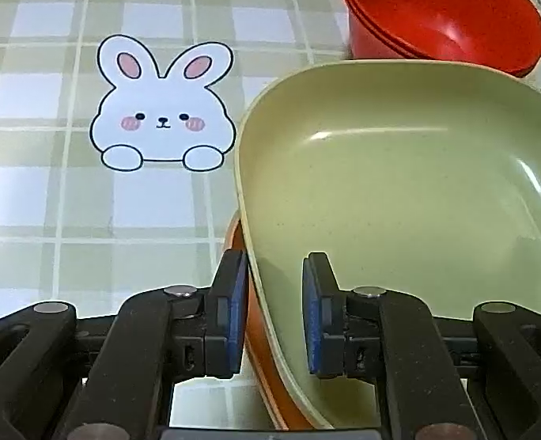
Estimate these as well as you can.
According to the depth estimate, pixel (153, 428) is 67 mm from the camera.
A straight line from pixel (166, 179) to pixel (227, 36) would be 105 mm long.
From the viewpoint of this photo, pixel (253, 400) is 205 mm away.
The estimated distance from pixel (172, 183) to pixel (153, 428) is 193 mm.
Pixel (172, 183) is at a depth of 253 mm.
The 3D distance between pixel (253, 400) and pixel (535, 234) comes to 115 mm.
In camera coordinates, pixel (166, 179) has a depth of 254 mm.
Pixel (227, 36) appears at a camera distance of 314 mm.
